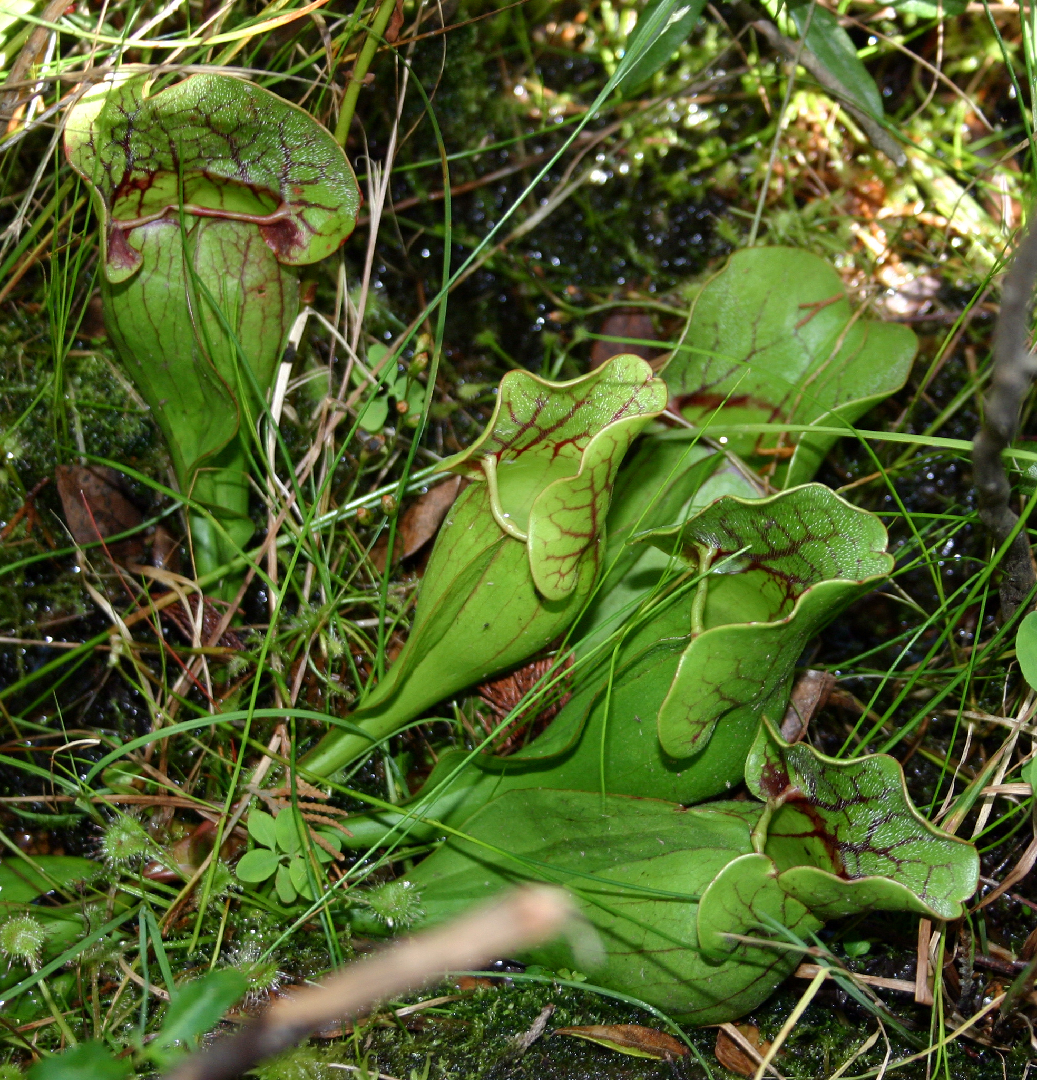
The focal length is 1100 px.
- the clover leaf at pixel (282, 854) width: 22 mm
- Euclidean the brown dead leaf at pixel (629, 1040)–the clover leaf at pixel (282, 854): 100 mm
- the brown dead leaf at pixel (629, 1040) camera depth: 274 mm
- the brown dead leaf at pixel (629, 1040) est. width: 7 mm
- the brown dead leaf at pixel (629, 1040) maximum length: 33 mm
